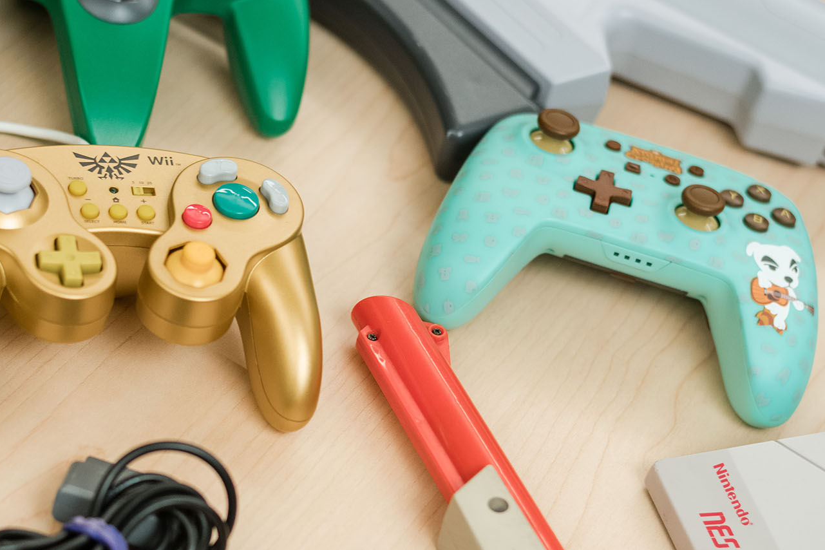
The estimated depth of the teal animal crossing controller at 635,240 from the camera is 61.9 cm.
Measured in 3D, the distance from the teal animal crossing controller at 635,240 to pixel 774,334 is 6.0 cm.
In camera coordinates, pixel 147,507 has a depth of 51.5 cm.
Seen from the camera, pixel 417,199 lies at a depth of 66.5 cm.
From the lens, pixel 702,535 is about 57.0 cm away.
The camera sees pixel 774,334 at a depth of 60.7 cm.
